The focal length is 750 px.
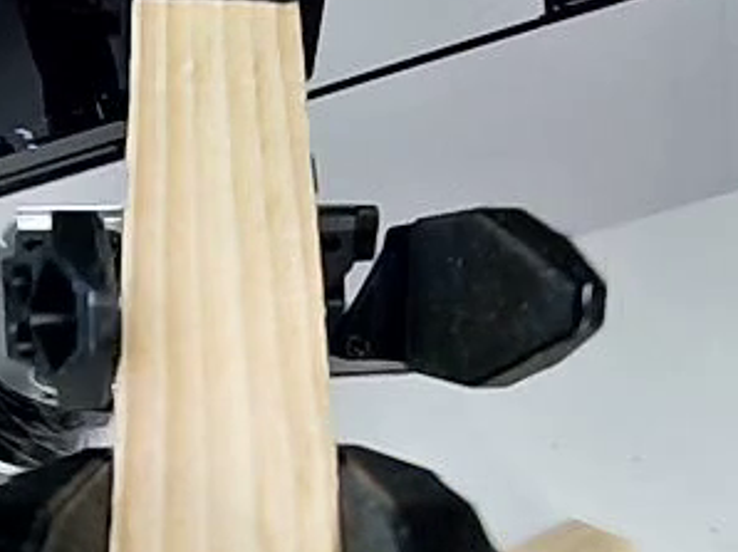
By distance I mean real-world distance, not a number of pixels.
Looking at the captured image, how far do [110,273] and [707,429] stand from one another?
0.454 meters

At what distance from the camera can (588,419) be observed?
526 mm

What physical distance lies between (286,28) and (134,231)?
5.3 cm

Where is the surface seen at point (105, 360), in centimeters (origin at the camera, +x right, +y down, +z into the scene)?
(-3.8, 1.2, 10.6)

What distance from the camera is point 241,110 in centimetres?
13.0

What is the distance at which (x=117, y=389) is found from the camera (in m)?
0.099

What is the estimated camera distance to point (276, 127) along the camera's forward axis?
129mm

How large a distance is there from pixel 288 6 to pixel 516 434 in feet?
1.391

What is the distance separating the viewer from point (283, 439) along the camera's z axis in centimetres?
9.6

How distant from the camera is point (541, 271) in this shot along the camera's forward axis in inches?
5.16

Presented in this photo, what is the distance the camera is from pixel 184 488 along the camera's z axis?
8.8 cm

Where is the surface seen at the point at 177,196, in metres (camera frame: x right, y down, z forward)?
(-0.029, -0.012, 0.116)

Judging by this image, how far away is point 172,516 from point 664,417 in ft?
1.561

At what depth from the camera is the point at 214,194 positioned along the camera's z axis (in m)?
0.117

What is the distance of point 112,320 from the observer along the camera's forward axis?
106 mm

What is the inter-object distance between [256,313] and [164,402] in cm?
1.9

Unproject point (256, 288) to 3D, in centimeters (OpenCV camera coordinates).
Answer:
(-1.6, 0.2, 10.8)
